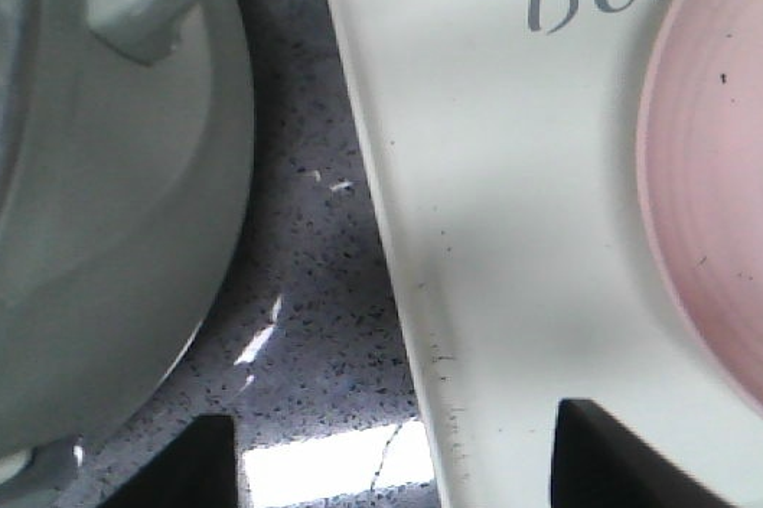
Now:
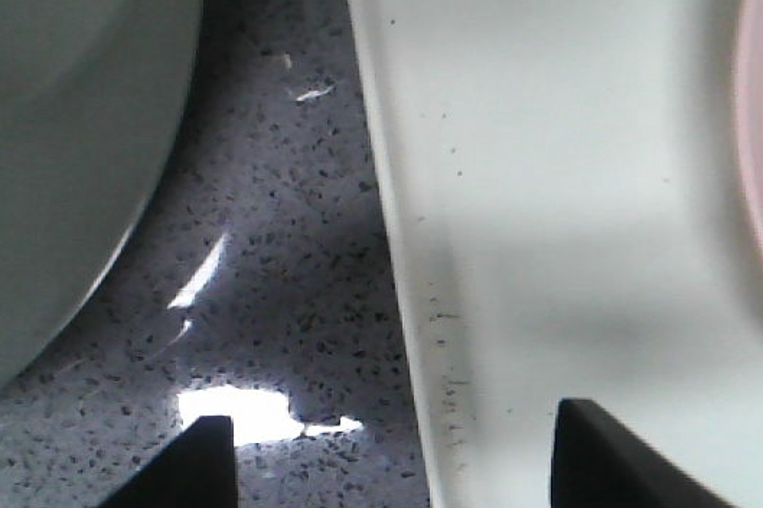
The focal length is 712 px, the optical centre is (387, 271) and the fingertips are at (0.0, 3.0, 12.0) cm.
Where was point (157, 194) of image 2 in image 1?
[227, 276]
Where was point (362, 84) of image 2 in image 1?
[370, 186]
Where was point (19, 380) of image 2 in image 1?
[128, 423]
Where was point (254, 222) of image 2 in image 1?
[297, 294]
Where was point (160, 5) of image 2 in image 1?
[226, 144]
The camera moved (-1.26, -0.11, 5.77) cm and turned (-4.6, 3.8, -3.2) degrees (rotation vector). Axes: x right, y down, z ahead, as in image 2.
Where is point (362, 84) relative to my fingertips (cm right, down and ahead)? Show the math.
Same point in image 1: (370, 186)
Lens distortion: small
Without the rotation = (370, 186) rotated by (4.6, -3.8, 3.2) degrees = (329, 125)
Parallax in y = 125 − 84 = 41 px
Pixels from centre = 125 − 271 = -146 px
Depth = (focal length × move down − pixels from centre × move ahead) / parallax = (712 × (-0.11) − (-146) × 5.77) / 41 = (-78.32 − (-842.42)) / 41 = 764.1 / 41 = 18.6 cm
Right of the camera = (x − centre x) × depth / focal length = (362 − 387) × 18.6 / 712 = -0.7 cm
Down from the camera = (y − centre y) × depth / focal length = (84 − 271) × 18.6 / 712 = -4.9 cm
From the fingertips = (right, down, depth) − fingertips = (-0.7, -4.9, 18.6) − (0.0, 3.0, 12.0) = (-0.7, -7.9, 6.6) cm
Between the fingers? no
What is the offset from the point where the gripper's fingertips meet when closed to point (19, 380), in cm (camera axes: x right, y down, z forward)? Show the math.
Same point in image 1: (128, 423)
Lens distortion: small
Without the rotation = (128, 423) rotated by (4.6, -3.8, 3.2) degrees = (70, 351)
Parallax in x = 70 − 19 = 51 px
Pixels from centre = 70 − 387 = -317 px
Depth = (focal length × move right − pixels from centre × move ahead) / parallax = (712 × (-1.26) − (-317) × 5.77) / 51 = (-897.12 − (-1829.09)) / 51 = 931.97 / 51 = 18.3 cm
Right of the camera ≈ -9.3 cm
Down from the camera ≈ 2.8 cm
From the fingertips = (right, down, depth) − fingertips = (-9.3, 2.8, 18.3) − (0.0, 3.0, 12.0) = (-9.3, -0.2, 6.3) cm
Between the fingers? no
